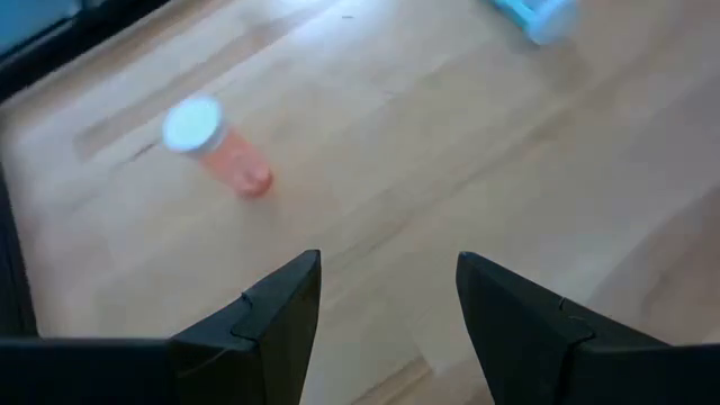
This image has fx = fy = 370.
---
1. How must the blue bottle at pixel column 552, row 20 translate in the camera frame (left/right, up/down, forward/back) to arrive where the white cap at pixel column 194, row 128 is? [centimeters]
left: 16.9 cm; down: 6.5 cm; back: 3.8 cm
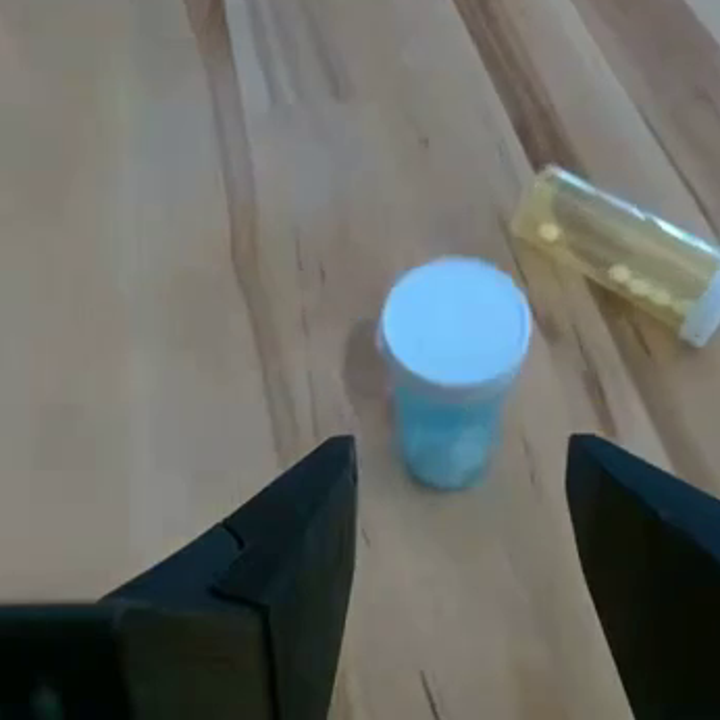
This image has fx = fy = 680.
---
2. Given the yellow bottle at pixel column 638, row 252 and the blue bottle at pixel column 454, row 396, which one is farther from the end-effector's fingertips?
the yellow bottle
